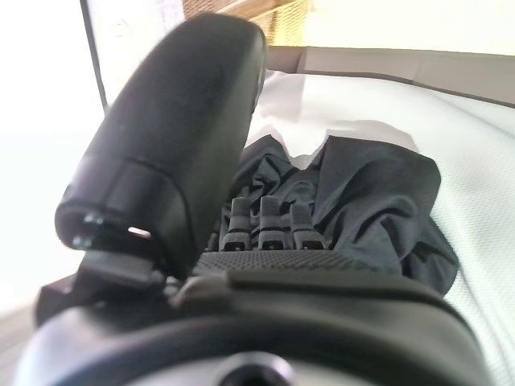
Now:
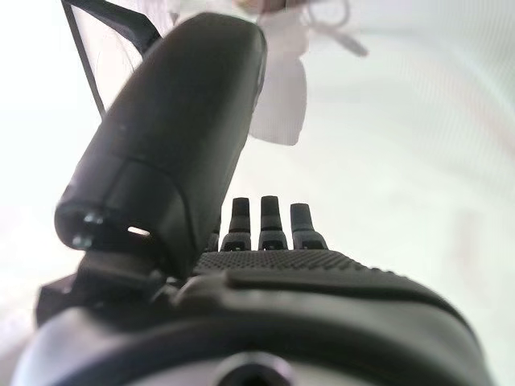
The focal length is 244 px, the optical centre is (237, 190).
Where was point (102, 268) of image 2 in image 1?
on the gripper
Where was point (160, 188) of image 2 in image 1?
on the gripper
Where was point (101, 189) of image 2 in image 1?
on the gripper
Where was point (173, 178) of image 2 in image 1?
on the gripper
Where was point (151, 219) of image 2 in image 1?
on the gripper
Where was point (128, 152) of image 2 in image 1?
on the gripper
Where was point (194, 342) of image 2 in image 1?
on the gripper
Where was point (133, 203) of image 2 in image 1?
on the gripper
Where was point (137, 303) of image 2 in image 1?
on the gripper
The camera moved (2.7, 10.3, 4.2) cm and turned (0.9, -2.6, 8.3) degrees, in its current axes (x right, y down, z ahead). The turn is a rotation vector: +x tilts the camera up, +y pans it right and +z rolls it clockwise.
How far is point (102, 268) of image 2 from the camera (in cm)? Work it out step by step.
In image 1: it moves with the camera, so can't triangulate
Estimated depth: about 5.3 cm
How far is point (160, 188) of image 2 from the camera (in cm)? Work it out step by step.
In image 1: it moves with the camera, so can't triangulate
Estimated depth: about 5.0 cm
